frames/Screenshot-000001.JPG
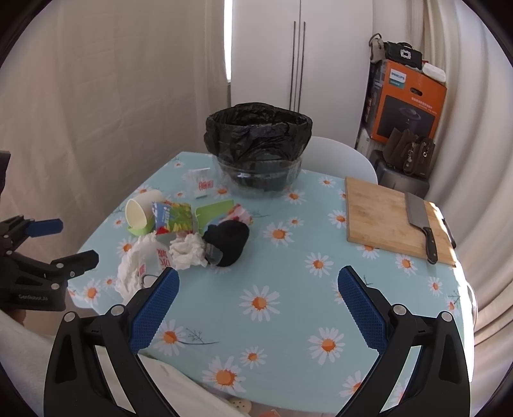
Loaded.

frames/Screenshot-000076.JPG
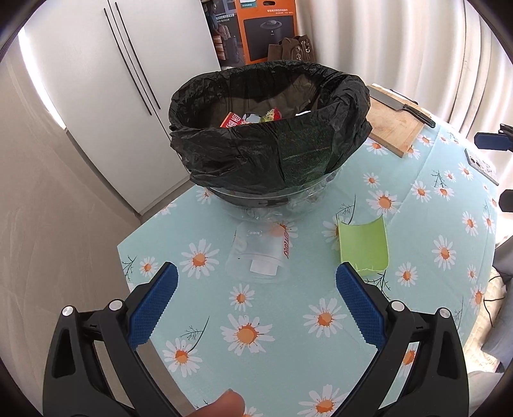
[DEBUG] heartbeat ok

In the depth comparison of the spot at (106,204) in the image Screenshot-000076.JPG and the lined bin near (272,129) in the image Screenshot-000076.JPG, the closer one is the lined bin near (272,129) in the image Screenshot-000076.JPG.
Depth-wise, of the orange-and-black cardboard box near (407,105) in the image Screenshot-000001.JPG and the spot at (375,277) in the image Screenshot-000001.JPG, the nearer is the spot at (375,277) in the image Screenshot-000001.JPG.
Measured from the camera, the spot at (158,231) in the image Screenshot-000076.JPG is 338 mm away.
